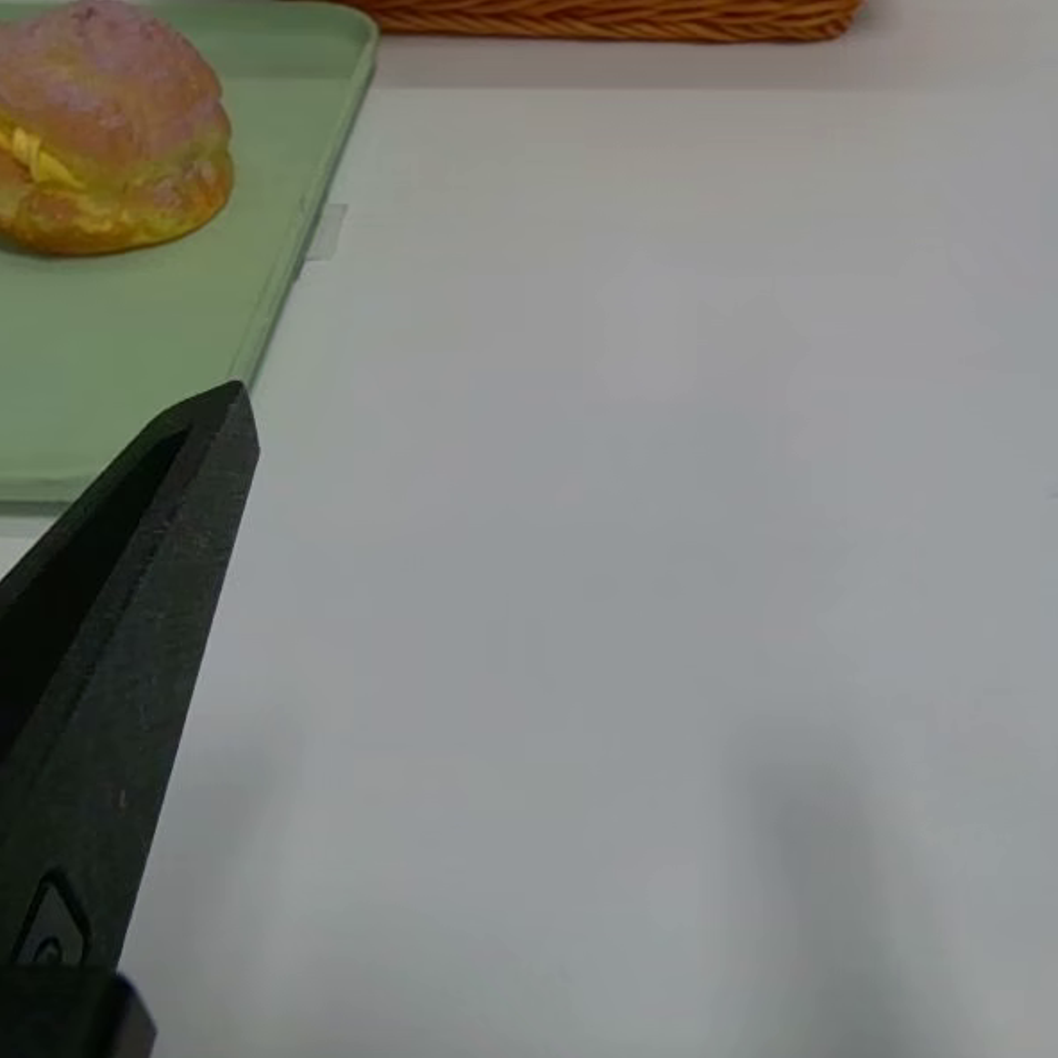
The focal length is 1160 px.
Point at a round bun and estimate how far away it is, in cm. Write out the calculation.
Location: (86, 136)
Edges: (54, 10), (112, 250)
Size in the image = √((112 - 54)² + (250 - 10)²) = 247 px
True size ≈ 6.7 cm
Depth = focal length · true size / size in the image = 1160 · 6.7 / 247 = 31.5 cm
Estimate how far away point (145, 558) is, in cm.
9.0
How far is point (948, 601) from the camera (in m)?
0.242
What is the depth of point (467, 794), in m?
0.209
